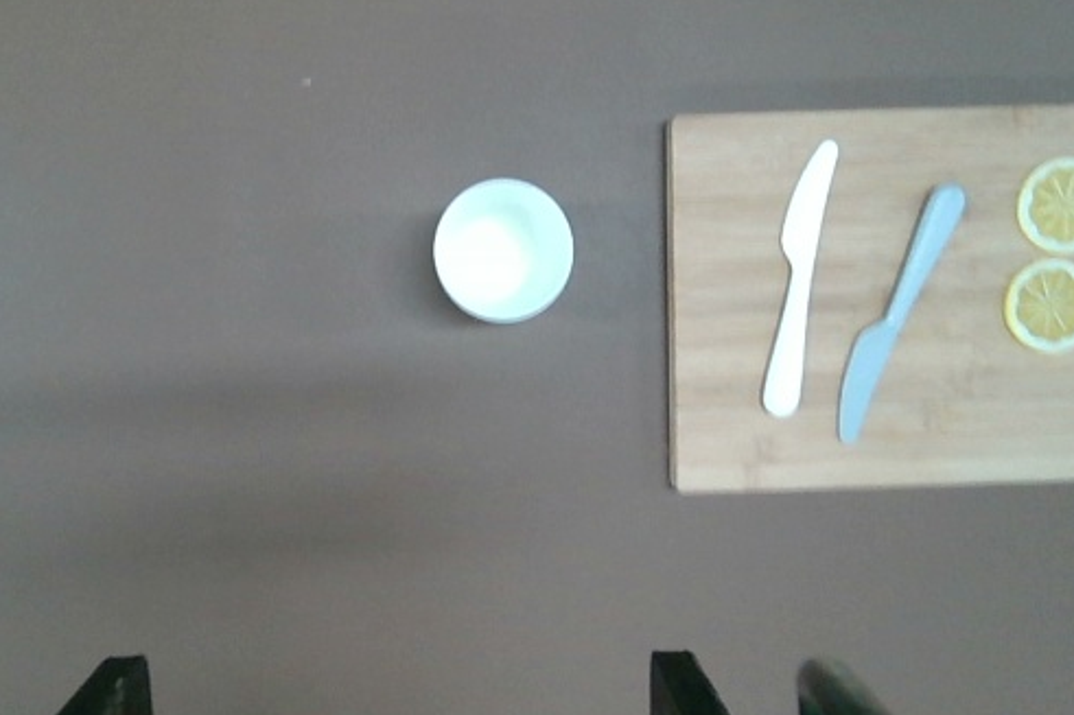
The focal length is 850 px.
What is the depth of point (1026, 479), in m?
0.546
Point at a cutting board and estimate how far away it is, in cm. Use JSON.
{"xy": [972, 407], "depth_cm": 54.0}
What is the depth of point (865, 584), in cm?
55.9
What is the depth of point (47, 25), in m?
0.535
